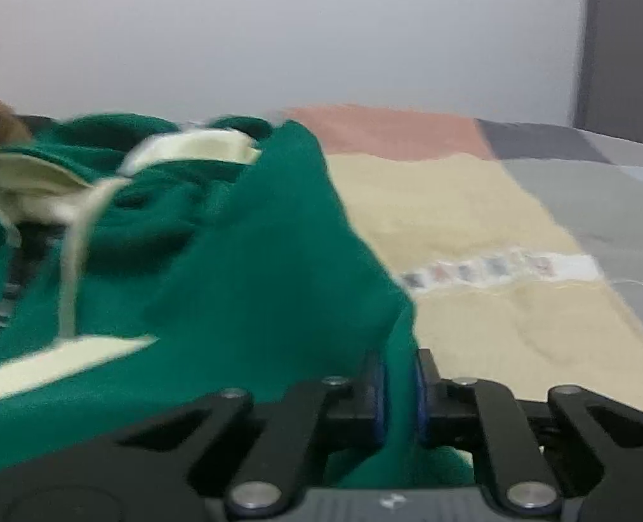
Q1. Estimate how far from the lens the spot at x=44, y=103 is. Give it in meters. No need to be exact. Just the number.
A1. 1.48

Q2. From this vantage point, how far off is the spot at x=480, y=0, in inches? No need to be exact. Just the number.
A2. 54

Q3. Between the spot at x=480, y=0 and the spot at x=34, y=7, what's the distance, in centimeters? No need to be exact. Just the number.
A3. 162

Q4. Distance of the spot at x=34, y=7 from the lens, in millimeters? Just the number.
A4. 1315

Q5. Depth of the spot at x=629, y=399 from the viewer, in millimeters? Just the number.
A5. 191

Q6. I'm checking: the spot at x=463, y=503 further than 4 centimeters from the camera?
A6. yes

